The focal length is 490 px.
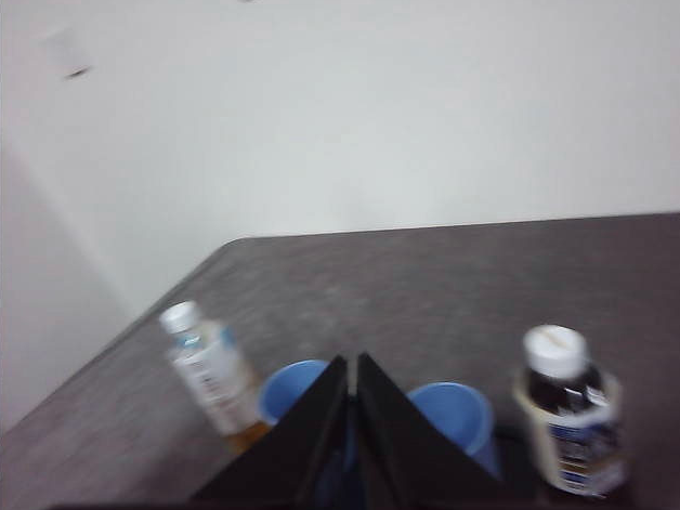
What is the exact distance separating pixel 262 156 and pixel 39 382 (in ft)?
2.772

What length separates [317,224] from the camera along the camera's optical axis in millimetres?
1009

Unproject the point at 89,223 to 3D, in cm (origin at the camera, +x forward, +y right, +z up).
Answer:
(134.0, -67.7, 8.5)

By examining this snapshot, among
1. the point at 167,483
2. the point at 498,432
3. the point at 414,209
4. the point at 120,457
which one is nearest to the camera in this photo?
the point at 498,432

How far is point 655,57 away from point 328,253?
59.2 cm

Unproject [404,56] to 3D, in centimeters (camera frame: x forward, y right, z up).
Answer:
(72.9, 9.6, 29.6)

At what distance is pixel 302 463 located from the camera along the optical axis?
0.246 ft

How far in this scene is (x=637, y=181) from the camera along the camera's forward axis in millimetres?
691

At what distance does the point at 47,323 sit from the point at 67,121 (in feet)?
1.682

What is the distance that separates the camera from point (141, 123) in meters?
1.039

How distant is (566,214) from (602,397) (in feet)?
1.762

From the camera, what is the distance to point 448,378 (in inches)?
22.91

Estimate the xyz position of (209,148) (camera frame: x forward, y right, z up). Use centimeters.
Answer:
(100.5, -26.6, 21.7)

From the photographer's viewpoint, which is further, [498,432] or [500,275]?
[500,275]

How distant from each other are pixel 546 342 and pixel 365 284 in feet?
1.686

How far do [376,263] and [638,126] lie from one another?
0.436m

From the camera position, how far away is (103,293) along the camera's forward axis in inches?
54.31

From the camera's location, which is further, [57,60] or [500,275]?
[57,60]

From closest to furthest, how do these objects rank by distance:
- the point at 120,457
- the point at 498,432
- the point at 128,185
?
the point at 498,432, the point at 120,457, the point at 128,185

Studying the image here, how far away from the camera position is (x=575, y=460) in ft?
0.994

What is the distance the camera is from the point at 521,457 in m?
0.464

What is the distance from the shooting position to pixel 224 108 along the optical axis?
0.931 meters

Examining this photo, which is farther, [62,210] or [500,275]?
[62,210]
